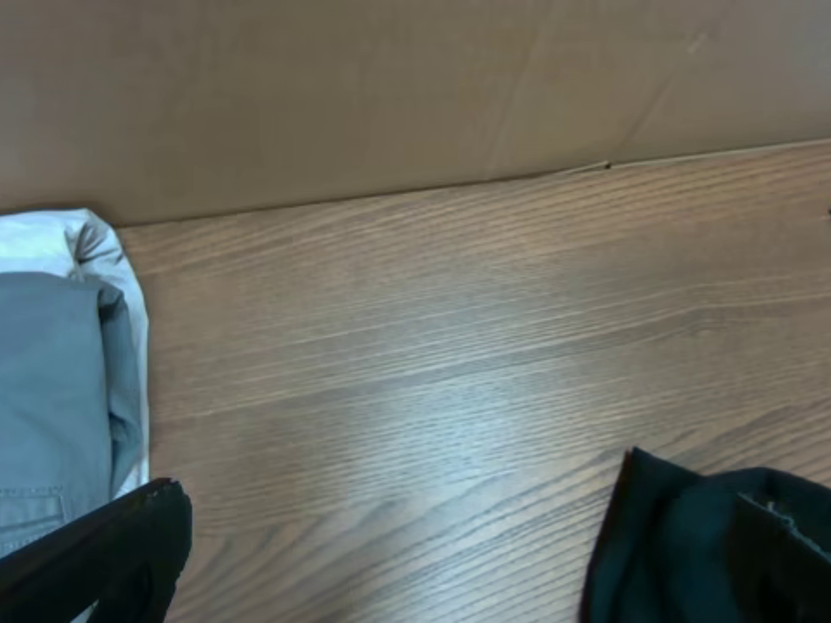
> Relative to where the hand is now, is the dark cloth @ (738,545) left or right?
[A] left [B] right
[B] right
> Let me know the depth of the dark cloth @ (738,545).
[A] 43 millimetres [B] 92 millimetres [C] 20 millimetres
[B] 92 millimetres
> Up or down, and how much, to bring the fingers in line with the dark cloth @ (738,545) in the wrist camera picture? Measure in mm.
3 millimetres down.
